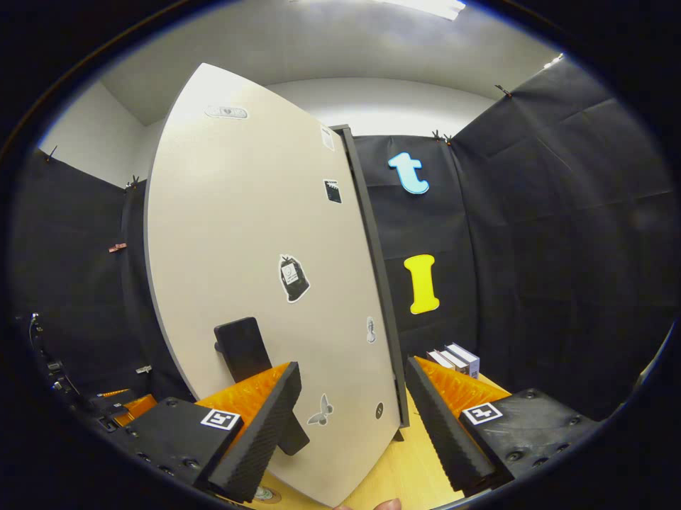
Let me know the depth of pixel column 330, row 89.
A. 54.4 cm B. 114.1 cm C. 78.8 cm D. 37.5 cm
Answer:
B
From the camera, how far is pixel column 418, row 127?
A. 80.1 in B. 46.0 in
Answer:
B
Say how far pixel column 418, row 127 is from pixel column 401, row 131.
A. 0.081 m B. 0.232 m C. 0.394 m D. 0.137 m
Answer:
D
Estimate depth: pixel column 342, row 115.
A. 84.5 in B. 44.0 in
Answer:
B
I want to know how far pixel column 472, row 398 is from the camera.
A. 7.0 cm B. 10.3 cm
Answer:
A
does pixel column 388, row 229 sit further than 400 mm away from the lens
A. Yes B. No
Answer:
A
